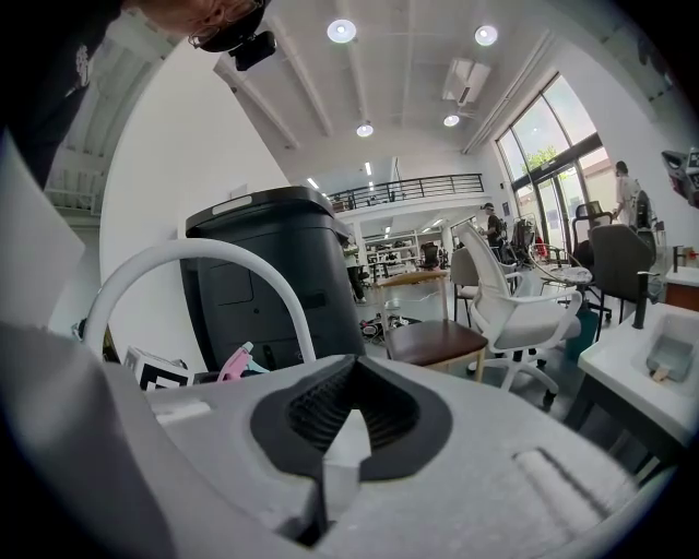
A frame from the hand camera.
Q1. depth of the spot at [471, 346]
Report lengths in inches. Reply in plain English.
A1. The depth of the spot at [471, 346] is 20.5 inches.

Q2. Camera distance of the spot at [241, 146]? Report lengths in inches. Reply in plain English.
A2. In camera coordinates, the spot at [241, 146] has a depth of 67.4 inches.

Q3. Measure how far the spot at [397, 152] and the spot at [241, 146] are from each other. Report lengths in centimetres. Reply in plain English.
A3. The segment joining the spot at [397, 152] and the spot at [241, 146] has a length of 489.8 centimetres.

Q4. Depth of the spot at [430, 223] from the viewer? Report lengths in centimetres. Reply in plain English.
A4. Measured from the camera, the spot at [430, 223] is 562.4 centimetres away.

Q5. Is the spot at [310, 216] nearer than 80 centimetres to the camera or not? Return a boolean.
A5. true

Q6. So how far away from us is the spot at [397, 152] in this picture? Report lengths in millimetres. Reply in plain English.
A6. The estimated depth of the spot at [397, 152] from the camera is 4702 millimetres.

